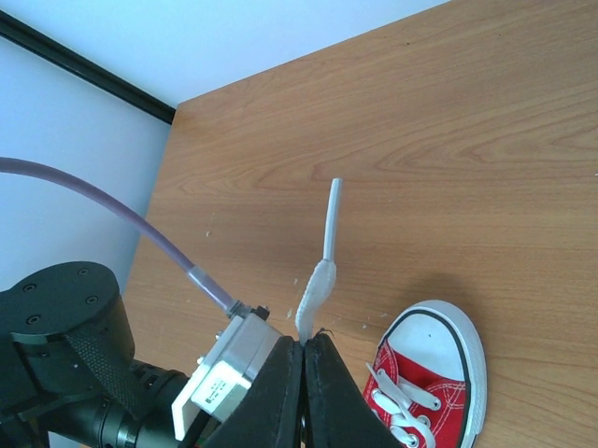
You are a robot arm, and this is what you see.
Roughly how far is pixel [483, 22] from pixel [52, 45] in the actual scene?
A. 1.119 m
B. 0.421 m
C. 0.687 m
Answer: C. 0.687 m
Roughly how far is pixel [170, 365] from pixel [530, 78] in the actual scene?
A. 0.578 m
B. 0.186 m
C. 0.271 m
D. 0.396 m
Answer: A. 0.578 m
Roughly how far is pixel [135, 334] from pixel [254, 121] in the actual scene?
A. 0.418 m
B. 1.075 m
C. 0.671 m
Answer: A. 0.418 m
Which of pixel [556, 367] or pixel [530, 78] is the shorter distance from the camera?
A. pixel [556, 367]
B. pixel [530, 78]
Answer: A. pixel [556, 367]
